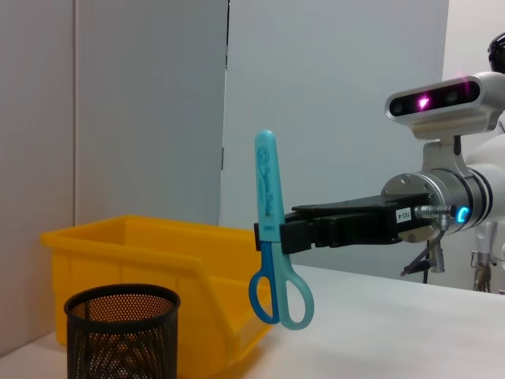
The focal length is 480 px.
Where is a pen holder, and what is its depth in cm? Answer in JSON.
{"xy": [121, 325], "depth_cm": 32.0}
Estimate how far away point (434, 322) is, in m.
0.627
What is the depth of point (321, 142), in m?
0.903
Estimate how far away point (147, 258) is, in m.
0.444
